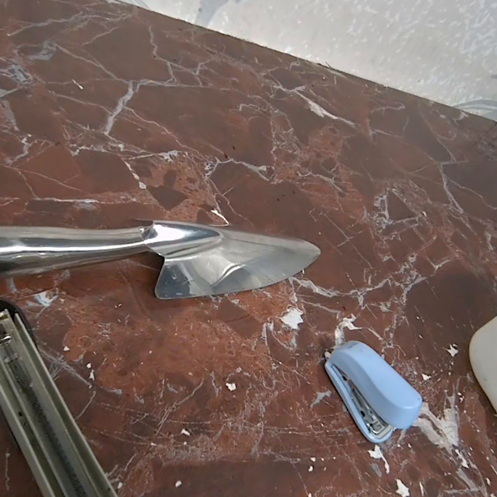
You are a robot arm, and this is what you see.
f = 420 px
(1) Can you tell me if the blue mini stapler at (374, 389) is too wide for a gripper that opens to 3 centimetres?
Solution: yep
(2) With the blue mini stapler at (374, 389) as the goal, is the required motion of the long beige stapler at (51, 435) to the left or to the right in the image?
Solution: right
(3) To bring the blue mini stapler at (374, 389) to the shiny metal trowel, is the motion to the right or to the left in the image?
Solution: left
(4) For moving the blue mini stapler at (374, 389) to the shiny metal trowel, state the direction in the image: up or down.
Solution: up
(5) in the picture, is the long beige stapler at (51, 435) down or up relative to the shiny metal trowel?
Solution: down
